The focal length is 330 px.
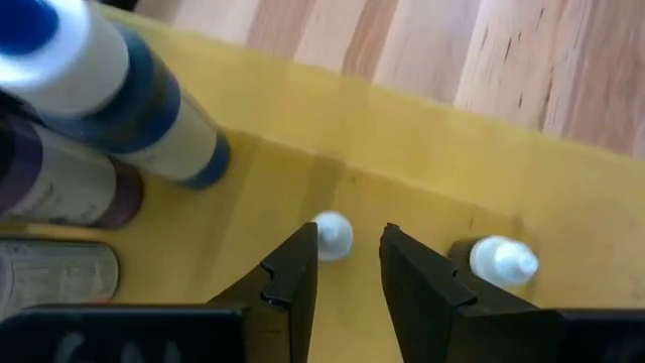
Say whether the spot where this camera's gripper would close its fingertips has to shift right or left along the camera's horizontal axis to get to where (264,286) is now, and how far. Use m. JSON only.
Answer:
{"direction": "left", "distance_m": 0.022}

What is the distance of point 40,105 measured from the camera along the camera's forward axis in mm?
77

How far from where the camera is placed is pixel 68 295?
12.1 cm

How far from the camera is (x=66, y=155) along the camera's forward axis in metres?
0.11

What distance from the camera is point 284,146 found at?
166 millimetres

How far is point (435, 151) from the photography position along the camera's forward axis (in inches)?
6.47

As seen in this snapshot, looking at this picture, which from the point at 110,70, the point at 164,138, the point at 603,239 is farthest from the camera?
the point at 603,239

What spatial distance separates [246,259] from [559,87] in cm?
18.3

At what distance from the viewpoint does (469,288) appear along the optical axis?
0.215ft

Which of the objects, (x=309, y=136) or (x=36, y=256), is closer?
(x=36, y=256)

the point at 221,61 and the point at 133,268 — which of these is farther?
the point at 221,61

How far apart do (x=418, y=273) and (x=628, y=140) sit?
163mm

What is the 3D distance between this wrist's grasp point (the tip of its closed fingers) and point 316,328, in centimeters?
6.2

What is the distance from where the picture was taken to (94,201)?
0.418ft

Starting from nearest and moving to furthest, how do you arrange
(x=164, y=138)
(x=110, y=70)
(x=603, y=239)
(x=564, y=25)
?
(x=110, y=70), (x=164, y=138), (x=603, y=239), (x=564, y=25)

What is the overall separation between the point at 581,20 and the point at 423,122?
0.352ft

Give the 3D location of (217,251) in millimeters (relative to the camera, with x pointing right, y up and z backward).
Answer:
(-52, -32, -156)

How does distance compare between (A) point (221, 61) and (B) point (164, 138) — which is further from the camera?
(A) point (221, 61)

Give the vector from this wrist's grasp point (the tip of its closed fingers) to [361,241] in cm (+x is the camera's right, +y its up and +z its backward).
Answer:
(0.7, -0.8, -4.6)

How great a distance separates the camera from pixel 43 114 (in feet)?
0.27

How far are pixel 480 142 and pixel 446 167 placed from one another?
2.2 centimetres

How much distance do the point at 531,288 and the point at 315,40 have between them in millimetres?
165

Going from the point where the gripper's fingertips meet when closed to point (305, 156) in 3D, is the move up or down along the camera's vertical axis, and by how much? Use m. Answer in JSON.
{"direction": "up", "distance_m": 0.033}

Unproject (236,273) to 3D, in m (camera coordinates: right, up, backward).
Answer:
(-0.042, -0.042, -0.154)

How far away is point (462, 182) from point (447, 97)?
45 mm

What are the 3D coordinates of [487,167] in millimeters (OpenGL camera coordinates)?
(81, 8, -162)

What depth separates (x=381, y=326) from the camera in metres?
0.15
